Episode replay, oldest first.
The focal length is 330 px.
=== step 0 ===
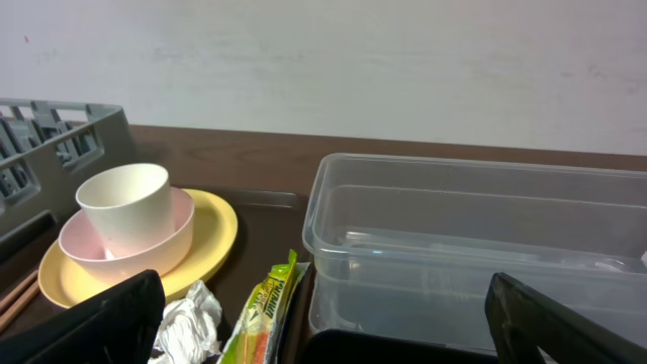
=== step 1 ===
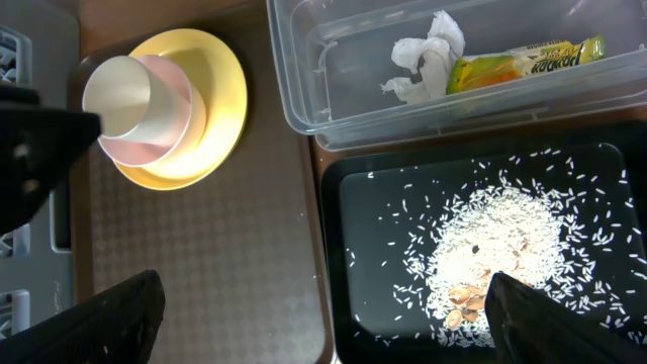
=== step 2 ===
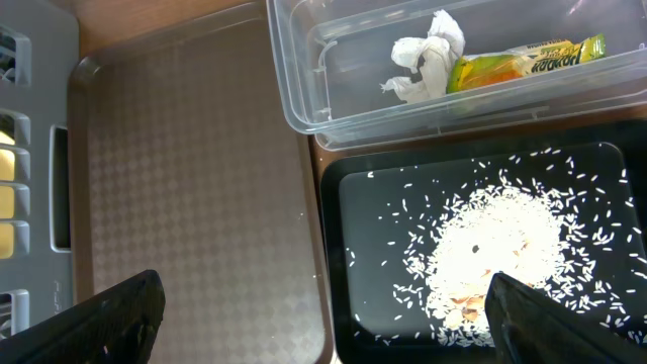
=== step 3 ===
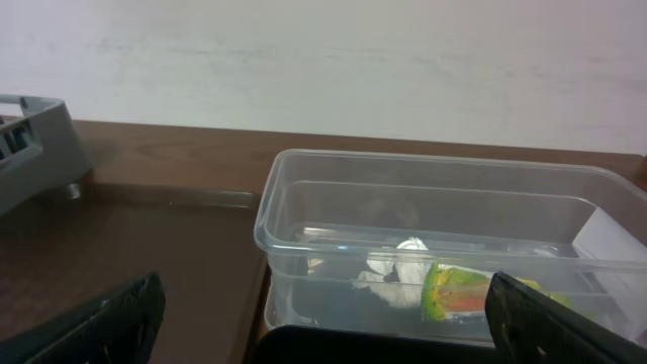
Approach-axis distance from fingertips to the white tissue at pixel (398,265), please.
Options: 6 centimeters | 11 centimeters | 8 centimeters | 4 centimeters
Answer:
11 centimeters
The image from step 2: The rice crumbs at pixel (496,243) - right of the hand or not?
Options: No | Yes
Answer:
Yes
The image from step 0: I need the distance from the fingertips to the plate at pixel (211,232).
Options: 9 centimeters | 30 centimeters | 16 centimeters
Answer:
30 centimeters
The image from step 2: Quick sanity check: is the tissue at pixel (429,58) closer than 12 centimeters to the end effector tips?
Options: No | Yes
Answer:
No
